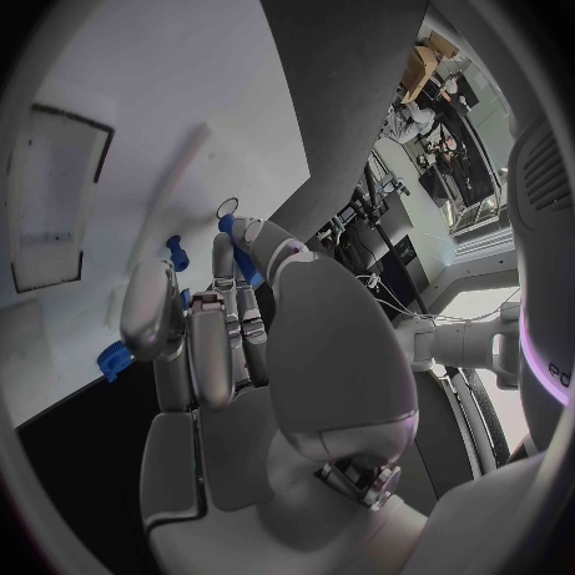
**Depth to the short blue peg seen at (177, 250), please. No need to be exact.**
11 cm

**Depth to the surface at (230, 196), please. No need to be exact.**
13 cm

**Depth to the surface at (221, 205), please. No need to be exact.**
13 cm

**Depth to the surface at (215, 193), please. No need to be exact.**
11 cm

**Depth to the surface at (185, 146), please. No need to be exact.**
7 cm

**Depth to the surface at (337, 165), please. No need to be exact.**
25 cm

